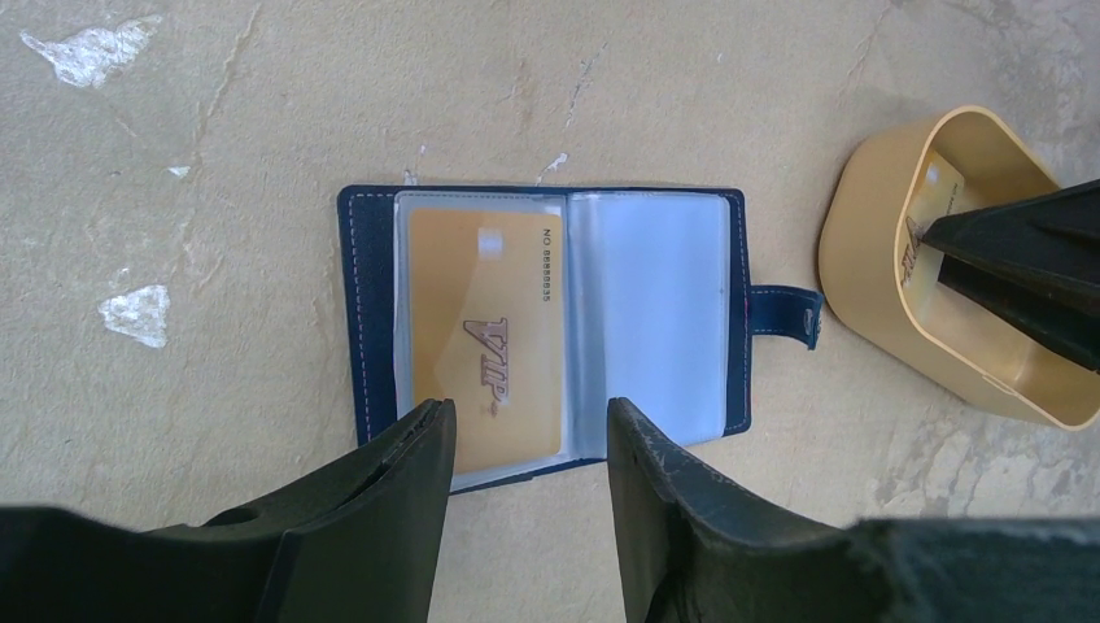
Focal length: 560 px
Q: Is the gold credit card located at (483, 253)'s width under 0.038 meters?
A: no
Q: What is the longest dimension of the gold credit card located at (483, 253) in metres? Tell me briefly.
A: Roughly 0.085 meters at its longest.
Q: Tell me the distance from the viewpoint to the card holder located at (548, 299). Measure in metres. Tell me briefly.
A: It's about 0.192 meters away.
